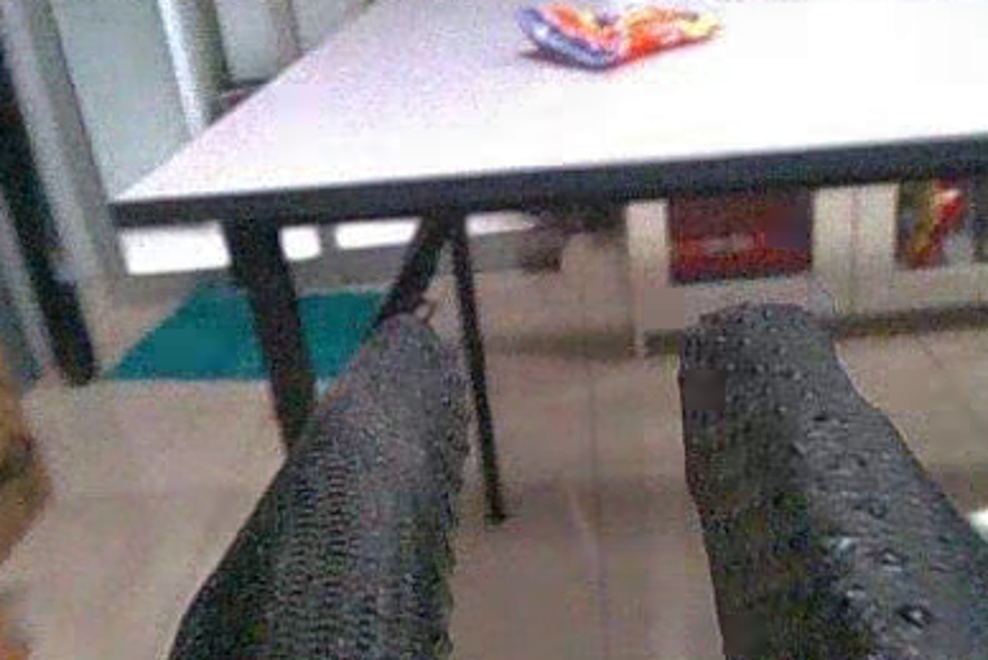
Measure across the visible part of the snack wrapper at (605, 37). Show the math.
Actual size ≈ 12.4 cm
Opposite edges: (527, 35), (703, 40)
Size in the image = √((703 - 527)² + (40 - 35)²) = 176 px
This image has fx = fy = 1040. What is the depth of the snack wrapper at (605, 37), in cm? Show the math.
Depth = focal length × actual size / size in the image = 1040 × 12.4 / 176 = 73.3 cm
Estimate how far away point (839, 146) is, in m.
0.504
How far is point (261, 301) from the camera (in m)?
0.635
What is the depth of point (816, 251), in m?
1.494
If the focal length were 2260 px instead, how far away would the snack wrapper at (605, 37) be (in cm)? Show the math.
Depth = focal length × actual size / size in the image = 2260 × 12.4 / 176 = 159.2 cm
